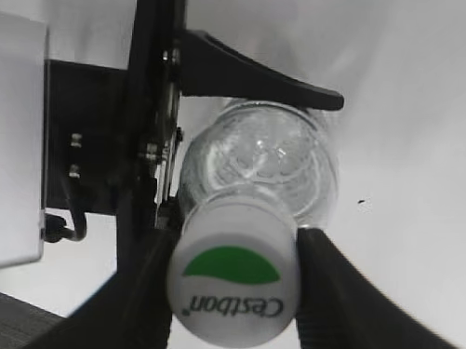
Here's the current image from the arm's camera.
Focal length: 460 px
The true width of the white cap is 2.9 cm.
